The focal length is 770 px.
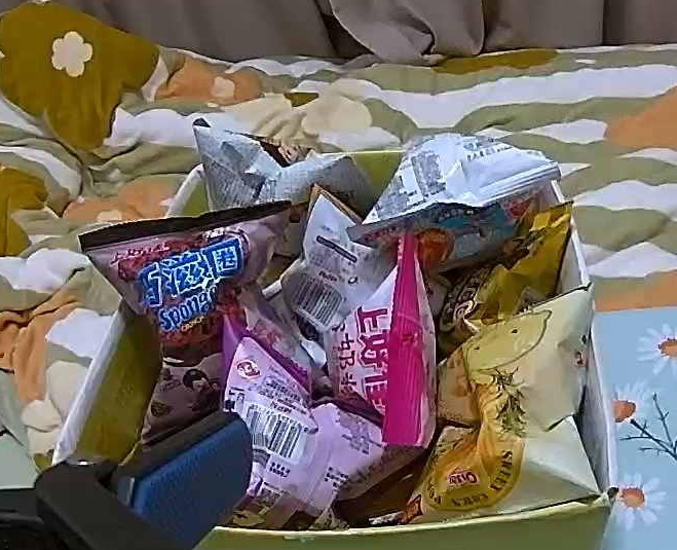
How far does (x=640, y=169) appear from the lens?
1.02 meters

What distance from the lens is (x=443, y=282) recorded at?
43.9cm

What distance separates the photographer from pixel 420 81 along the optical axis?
1.33m

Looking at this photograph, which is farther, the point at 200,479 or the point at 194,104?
the point at 194,104

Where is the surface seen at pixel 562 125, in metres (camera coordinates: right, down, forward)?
(0.355, -0.239, 1.169)

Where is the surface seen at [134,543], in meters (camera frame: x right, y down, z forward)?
(-0.024, 0.030, 0.082)

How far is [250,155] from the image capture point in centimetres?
44.1

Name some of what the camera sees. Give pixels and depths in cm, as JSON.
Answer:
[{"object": "silver-white bag", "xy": [457, 187], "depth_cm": 39.7}, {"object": "bright pink packet", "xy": [396, 352], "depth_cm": 35.1}, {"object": "pale yellow bag", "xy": [514, 393], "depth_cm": 31.8}]

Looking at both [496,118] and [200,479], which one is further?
[496,118]

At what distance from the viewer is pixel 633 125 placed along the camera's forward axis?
3.723 feet

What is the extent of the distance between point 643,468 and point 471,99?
3.112 feet

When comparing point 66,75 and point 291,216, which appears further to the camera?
point 66,75

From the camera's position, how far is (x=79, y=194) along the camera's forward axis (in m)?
1.24

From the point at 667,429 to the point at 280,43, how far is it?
138.0 cm

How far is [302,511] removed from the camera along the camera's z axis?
12.36 inches

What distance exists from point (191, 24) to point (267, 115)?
0.52 meters

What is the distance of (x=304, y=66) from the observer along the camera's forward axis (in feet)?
5.02

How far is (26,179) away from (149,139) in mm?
221
